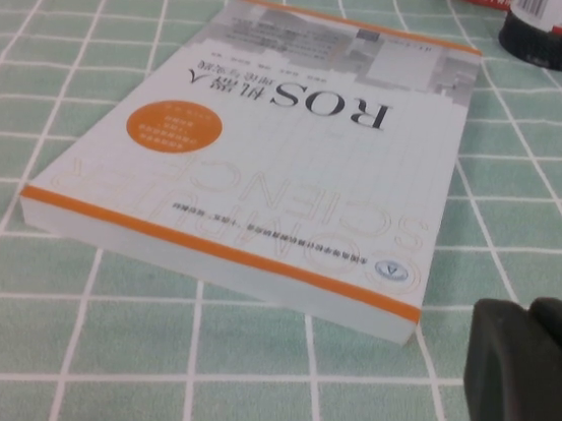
Give me the range from the camera to the spot at (x=557, y=394). [centimetres] -> 7.7
Need to know if the spot at (x=380, y=103) is further from the camera than the spot at (x=112, y=189). -> yes
Pick the nearer of the spot at (x=489, y=401) and the spot at (x=311, y=84). -> spot at (x=489, y=401)
In this image, which is closer: the spot at (x=545, y=22) or the spot at (x=536, y=373)? -> spot at (x=536, y=373)
What's the as-the-crow-flies distance from the spot at (x=489, y=401) to the spot at (x=557, y=394)? [centimetres] -> 2.7
